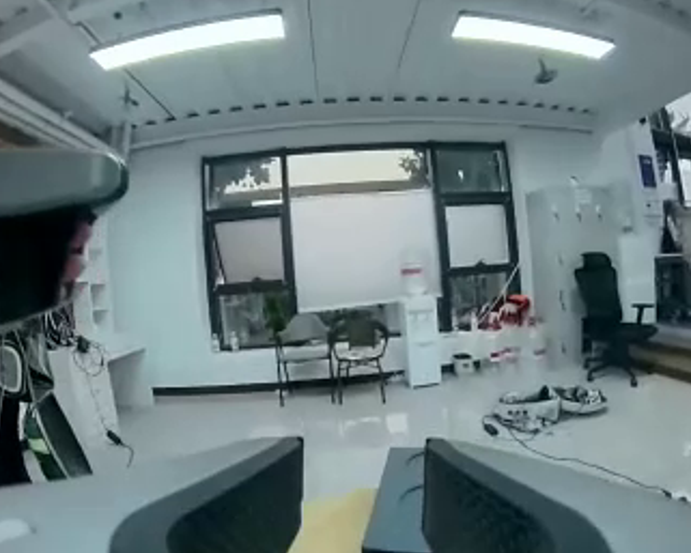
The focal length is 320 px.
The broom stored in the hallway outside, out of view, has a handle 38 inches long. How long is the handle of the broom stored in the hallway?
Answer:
The broom's handle is 38 inches long.
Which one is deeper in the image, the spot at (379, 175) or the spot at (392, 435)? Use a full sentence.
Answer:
In terms of distance to the camera, between the spot at (392, 435) and the spot at (379, 175) the larger belongs to the spot at (379, 175).
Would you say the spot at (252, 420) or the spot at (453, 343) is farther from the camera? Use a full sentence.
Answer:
Of the spot at (252, 420) and the spot at (453, 343), the more distant from the viewpoint is the spot at (453, 343).
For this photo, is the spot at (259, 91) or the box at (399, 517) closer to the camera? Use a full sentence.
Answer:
Depth-wise, of the spot at (259, 91) and the box at (399, 517), the nearer is the box at (399, 517).
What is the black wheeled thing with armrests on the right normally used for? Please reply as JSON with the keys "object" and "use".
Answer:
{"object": "office chair", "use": "sitting, usually at a desk"}
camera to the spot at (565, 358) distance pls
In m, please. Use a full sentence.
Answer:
The spot at (565, 358) has a depth from the camera of 2.70m.
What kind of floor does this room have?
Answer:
The room has a pale, shiny floor that reflects the light.
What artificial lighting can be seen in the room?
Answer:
Two long, bright white light fixtures are lit on the ceiling.
